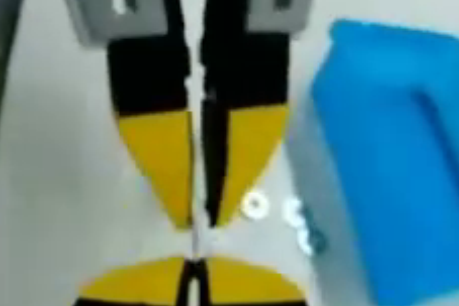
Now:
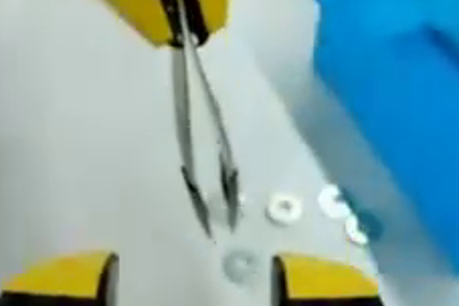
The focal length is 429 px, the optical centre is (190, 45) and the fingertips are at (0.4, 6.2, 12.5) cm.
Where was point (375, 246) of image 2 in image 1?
[318, 259]
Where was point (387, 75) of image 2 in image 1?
[370, 121]
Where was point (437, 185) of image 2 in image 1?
[383, 225]
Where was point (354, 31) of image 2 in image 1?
[355, 74]
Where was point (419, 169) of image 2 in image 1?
[372, 208]
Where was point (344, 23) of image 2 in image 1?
[349, 65]
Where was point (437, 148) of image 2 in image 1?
[392, 197]
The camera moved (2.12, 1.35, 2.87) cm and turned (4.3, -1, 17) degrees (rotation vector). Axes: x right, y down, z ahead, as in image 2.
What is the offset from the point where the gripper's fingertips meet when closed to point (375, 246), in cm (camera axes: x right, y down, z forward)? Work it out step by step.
Match in image 1: (318, 259)
Lens distortion: significant, but it mostly cancels in the depth
With the camera's turn undone = (318, 259) rotated by (-4.3, 1, -17) degrees = (396, 251)
Shift in x = 396 - 375 = 21 px
Pixels from centre = 396 - 190 = 206 px
Depth = (focal length * move right - pixels from centre * move ahead) / shift = (429 * 2.12 - 206 * 2.87) / 21 = (909.48 - 591.22) / 21 = 318.26 / 21 = 15.2 cm
Right of the camera: about 7.7 cm
Down from the camera: about 8.4 cm
Offset = (right, down, depth) - fingertips = (7.7, 8.4, 15.2) - (0.4, 6.2, 12.5) = (7.3, 2.2, 2.7) cm
Between the fingers? no
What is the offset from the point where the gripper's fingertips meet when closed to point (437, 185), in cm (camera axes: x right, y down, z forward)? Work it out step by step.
Match in image 1: (383, 225)
Lens distortion: too large to triangulate
Depth: about 14.7 cm
Right of the camera: about 10.1 cm
Down from the camera: about 5.7 cm
Offset = (right, down, depth) - fingertips = (10.1, 5.7, 14.7) - (0.4, 6.2, 12.5) = (9.7, -0.5, 2.2) cm
Between the fingers? no
